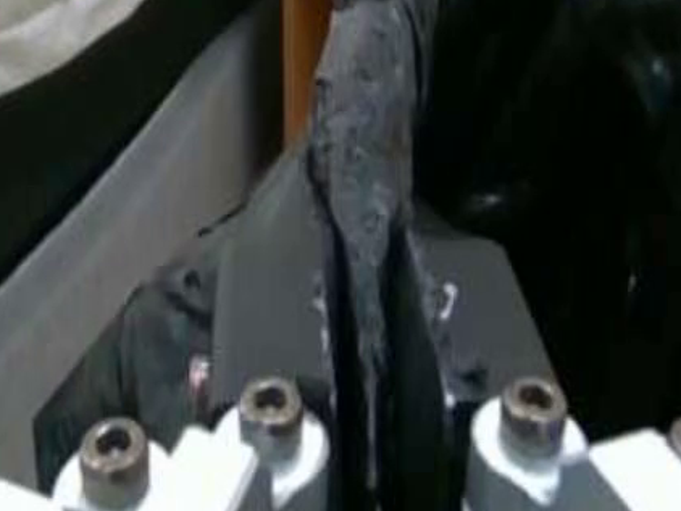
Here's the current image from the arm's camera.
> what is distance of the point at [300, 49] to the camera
1028 millimeters.
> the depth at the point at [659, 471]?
80 millimeters.
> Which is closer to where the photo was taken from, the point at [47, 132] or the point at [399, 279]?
The point at [399, 279].
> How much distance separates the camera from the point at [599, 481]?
80 millimeters.
